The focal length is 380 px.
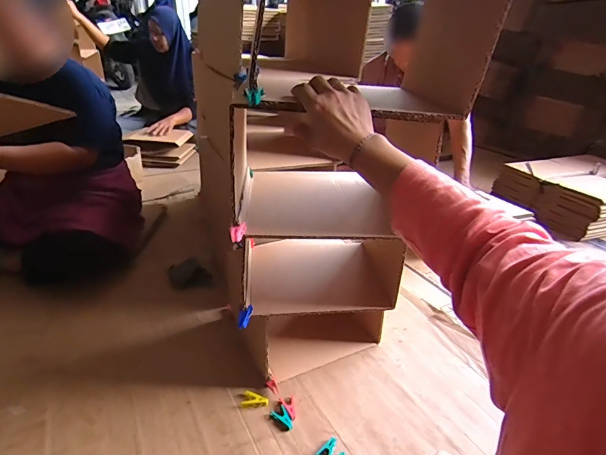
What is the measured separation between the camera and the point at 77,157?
1049 millimetres

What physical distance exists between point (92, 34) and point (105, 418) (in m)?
2.083

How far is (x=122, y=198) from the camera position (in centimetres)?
118.3

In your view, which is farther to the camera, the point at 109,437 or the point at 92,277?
the point at 92,277

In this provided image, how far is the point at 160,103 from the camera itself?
7.136 feet

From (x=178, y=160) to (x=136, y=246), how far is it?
2.654ft

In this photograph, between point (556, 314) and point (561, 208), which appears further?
point (561, 208)

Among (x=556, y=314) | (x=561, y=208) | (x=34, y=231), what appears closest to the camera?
(x=556, y=314)

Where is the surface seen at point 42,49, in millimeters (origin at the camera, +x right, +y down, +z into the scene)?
(-703, -479, 1027)

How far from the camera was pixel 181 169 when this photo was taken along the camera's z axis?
6.078 feet

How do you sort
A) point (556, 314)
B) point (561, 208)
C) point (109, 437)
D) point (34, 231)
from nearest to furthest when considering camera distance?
point (556, 314)
point (109, 437)
point (34, 231)
point (561, 208)

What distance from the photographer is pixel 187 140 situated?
1.978m

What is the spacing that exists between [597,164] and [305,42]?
4.302ft

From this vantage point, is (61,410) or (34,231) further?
(34,231)

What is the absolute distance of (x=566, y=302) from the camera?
0.236 metres

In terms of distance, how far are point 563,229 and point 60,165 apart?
64.32 inches

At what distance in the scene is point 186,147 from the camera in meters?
1.937

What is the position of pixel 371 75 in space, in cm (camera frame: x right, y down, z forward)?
(28.0, -62.3, 156.2)

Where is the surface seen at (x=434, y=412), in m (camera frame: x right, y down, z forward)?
(0.264, 0.370, 0.761)

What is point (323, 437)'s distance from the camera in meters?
0.708

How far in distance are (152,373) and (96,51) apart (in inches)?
82.47

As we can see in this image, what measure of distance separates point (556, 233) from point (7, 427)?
1643 millimetres

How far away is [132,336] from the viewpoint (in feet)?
2.947
